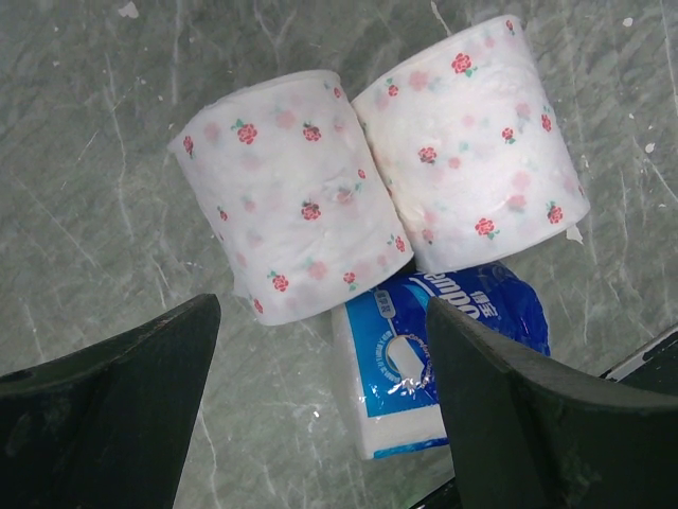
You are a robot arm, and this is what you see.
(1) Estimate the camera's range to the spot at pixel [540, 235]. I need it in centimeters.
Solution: 21.3 centimeters
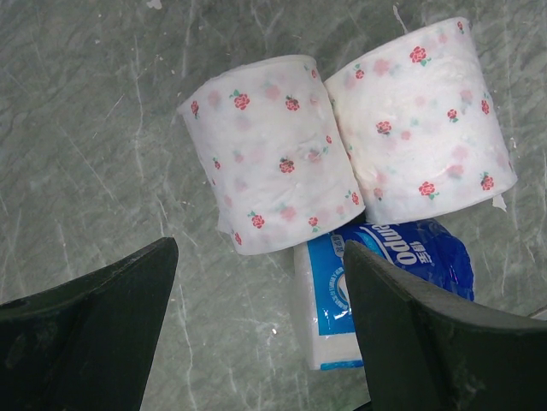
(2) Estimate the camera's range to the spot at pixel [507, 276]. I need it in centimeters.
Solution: 31.9 centimeters
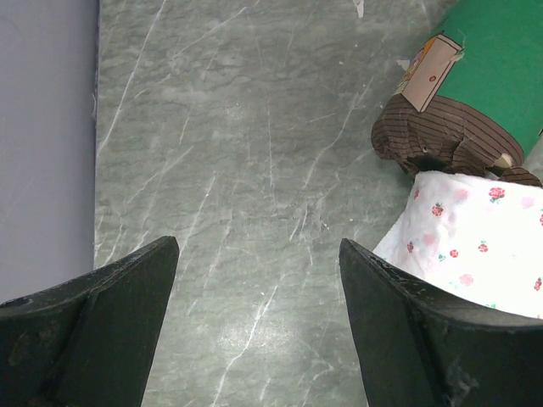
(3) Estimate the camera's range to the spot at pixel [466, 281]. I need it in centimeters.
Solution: 23.5 centimeters
